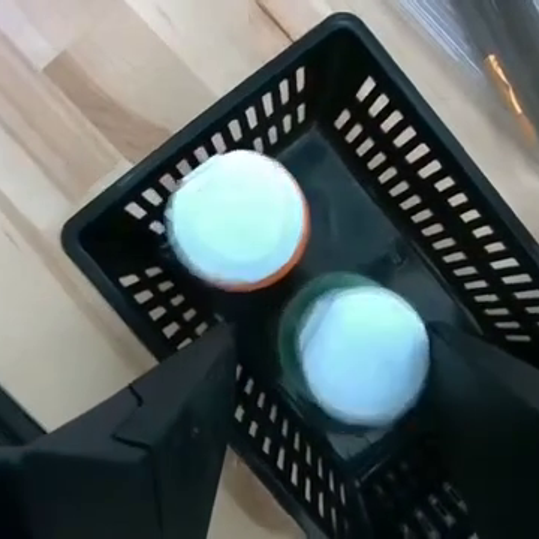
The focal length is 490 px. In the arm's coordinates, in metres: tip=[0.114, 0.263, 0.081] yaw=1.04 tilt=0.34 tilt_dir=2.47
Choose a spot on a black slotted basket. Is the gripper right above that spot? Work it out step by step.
Black slotted basket: at (132, 225)
Spot straight below the gripper: (342, 349)
Offset right in the picture ≈ -0.061 m
Offset up in the picture ≈ 0.030 m
Picture right, in the arm's axes = (cos(yaw), sin(yaw)) = (cos(1.04), sin(1.04)) = (0.506, 0.862)
Picture up, in the arm's axes = (-sin(yaw), cos(yaw)) = (-0.862, 0.506)
Move = offset right × picture right + offset up × picture up = -0.061 × (0.506, 0.862) + 0.030 × (-0.862, 0.506) = (-0.057, -0.037) m
Target = tip + move = (0.114, 0.263) + (-0.057, -0.037) = (0.057, 0.226) m
Length of the move = √((-0.057)² + (-0.037)²) = 0.068 m
Lined up (within 0.02 m)? 0.068 ≥ 0.02, so no
